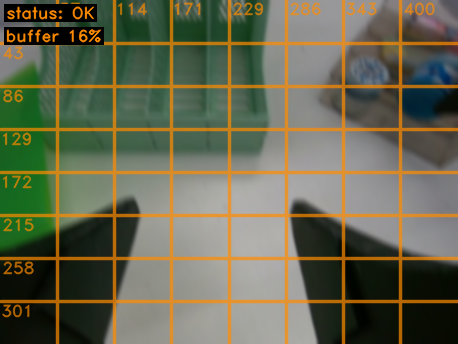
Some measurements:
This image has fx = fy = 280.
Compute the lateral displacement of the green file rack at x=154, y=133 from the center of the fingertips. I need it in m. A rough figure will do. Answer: left 0.09
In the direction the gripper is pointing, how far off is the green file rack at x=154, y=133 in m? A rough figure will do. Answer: 0.21
